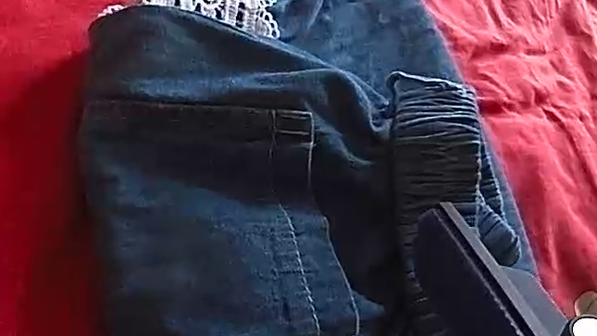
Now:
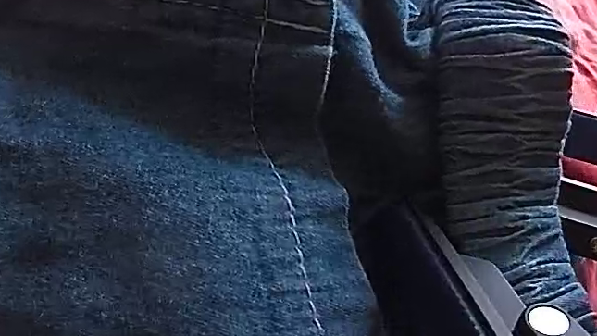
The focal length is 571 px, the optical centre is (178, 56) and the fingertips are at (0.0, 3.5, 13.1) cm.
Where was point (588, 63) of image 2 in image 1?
[557, 110]
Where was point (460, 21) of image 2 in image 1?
[407, 115]
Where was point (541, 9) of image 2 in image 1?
[464, 100]
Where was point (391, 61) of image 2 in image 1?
[364, 140]
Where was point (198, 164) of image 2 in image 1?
[240, 209]
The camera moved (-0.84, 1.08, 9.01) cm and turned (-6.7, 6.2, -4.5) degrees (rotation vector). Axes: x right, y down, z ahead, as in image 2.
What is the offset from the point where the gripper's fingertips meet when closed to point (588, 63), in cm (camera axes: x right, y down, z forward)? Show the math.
Same point in image 1: (557, 110)
Lens distortion: too large to triangulate
Estimated depth ≈ 24.1 cm
Right of the camera ≈ 21.3 cm
Down from the camera ≈ 0.4 cm
Offset = (right, down, depth) - fingertips = (21.3, 0.4, 24.1) - (0.0, 3.5, 13.1) = (21.3, -3.1, 11.0) cm
Would closing now pinch that exact spot? no
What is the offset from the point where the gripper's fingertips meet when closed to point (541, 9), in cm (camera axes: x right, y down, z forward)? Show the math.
Same point in image 1: (464, 100)
Lens distortion: too large to triangulate
Estimated depth ≈ 11.6 cm
Right of the camera ≈ 8.7 cm
Down from the camera ≈ -1.1 cm
Offset = (right, down, depth) - fingertips = (8.7, -1.1, 11.6) - (0.0, 3.5, 13.1) = (8.7, -4.6, -1.5) cm
Would closing now pinch that exact spot? no
